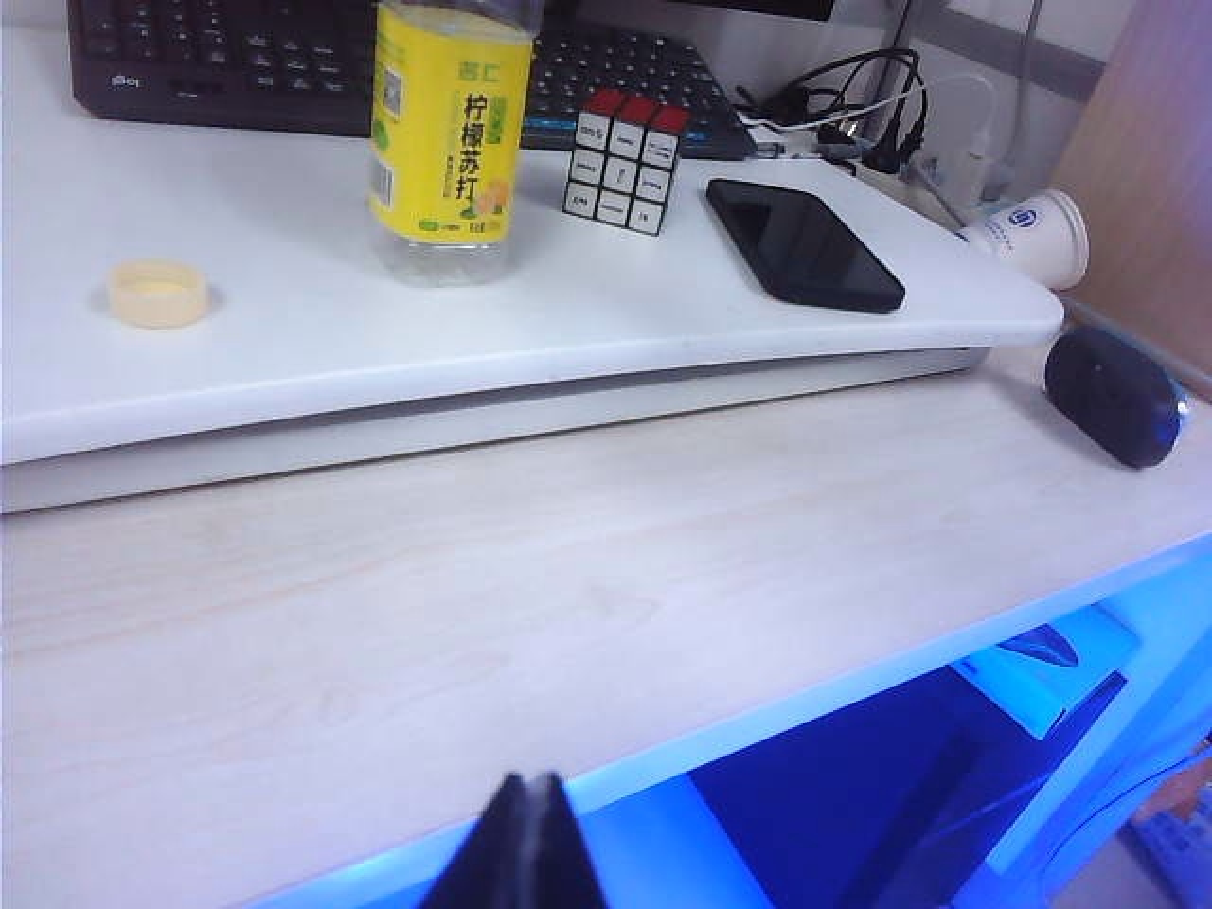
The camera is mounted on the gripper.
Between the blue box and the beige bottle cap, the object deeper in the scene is the blue box.
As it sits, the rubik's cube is 6 cm tall.
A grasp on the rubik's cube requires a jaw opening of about 6 cm.
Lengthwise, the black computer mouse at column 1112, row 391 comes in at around 9 cm.
